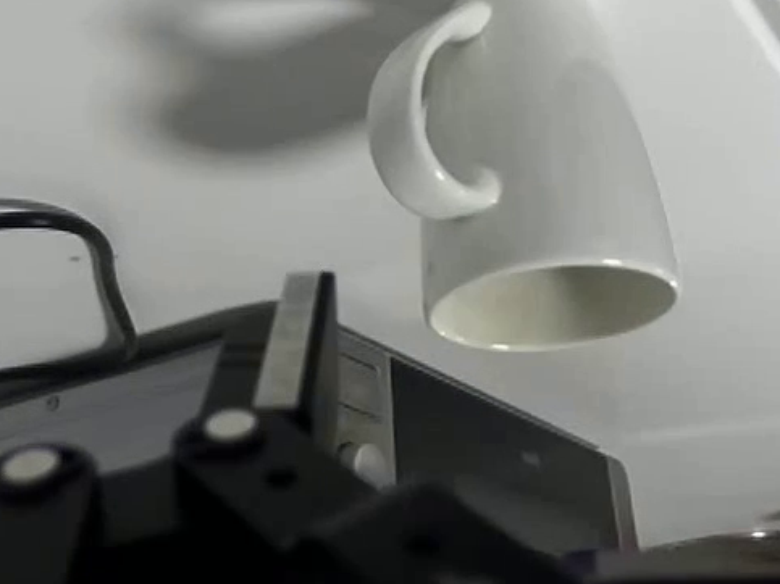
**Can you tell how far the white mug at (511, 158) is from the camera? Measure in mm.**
Maybe 293 millimetres.

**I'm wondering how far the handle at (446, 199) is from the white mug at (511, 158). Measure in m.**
approx 0.028 metres

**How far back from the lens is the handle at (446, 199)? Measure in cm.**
Looks like 27.5 centimetres.

